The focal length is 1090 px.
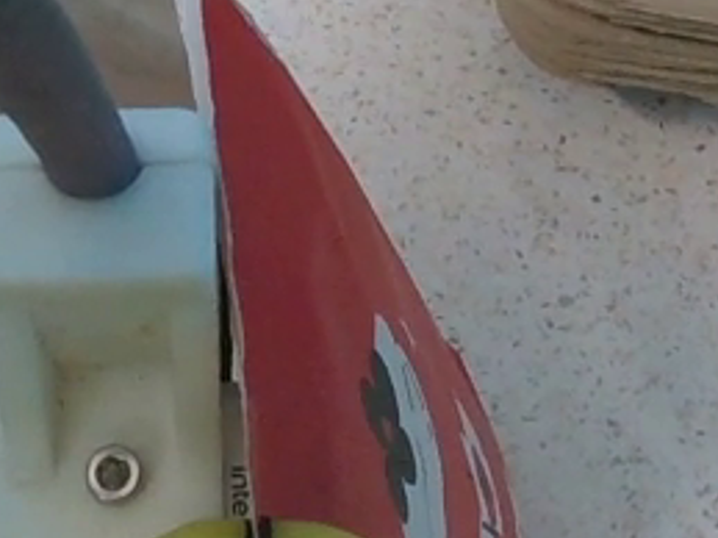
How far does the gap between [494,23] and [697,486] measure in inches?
7.13

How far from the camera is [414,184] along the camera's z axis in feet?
1.30

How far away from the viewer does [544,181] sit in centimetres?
39.1

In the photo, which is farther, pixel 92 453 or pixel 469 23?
pixel 469 23

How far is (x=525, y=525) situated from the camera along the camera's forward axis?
0.35 meters

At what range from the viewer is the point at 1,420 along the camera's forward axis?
0.339 feet

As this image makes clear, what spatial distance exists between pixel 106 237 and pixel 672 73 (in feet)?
0.90

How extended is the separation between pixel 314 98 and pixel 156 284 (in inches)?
12.89

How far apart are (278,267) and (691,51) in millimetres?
251

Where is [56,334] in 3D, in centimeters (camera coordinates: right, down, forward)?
(-2.8, 0.6, 10.1)

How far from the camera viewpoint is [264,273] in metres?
0.10

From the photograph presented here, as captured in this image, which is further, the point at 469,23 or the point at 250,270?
the point at 469,23

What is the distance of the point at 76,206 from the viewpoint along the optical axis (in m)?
0.10

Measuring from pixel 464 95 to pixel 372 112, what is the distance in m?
0.04

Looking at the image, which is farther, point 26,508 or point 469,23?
point 469,23

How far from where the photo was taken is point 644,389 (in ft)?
1.19

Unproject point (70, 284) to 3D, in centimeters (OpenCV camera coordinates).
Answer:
(-2.6, 0.1, 9.5)

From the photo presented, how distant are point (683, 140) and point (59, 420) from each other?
32.3 centimetres

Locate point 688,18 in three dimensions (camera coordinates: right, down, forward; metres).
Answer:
(0.092, -0.071, 0.309)

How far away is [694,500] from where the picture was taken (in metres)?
0.35

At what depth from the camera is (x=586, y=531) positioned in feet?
1.14
